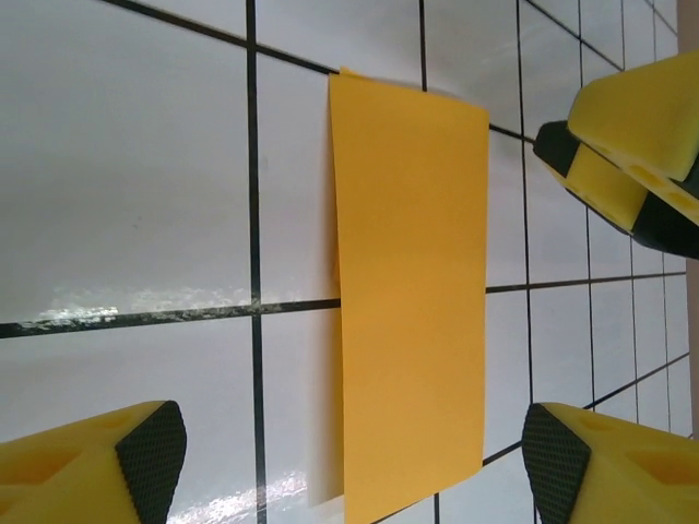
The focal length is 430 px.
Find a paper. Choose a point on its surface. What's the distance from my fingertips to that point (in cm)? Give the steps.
Where the fingertips would meet: pixel (353, 421), depth: about 9.4 cm
Paper: pixel (409, 146), depth: about 21.6 cm
Ahead = object depth - fingertip depth = 21.6 - 9.4 = 12.2 cm
Right of the fingertips: about 2.9 cm
Down from the fingertips: about -9.3 cm
Straight-line distance = sqrt(ahead^2 + right^2 + down^2) = sqrt(12.2^2 + 2.9^2 + (-9.3)^2) = 15.6 cm
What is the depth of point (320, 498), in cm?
17.7
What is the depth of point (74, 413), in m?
0.123
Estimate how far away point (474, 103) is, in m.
0.254
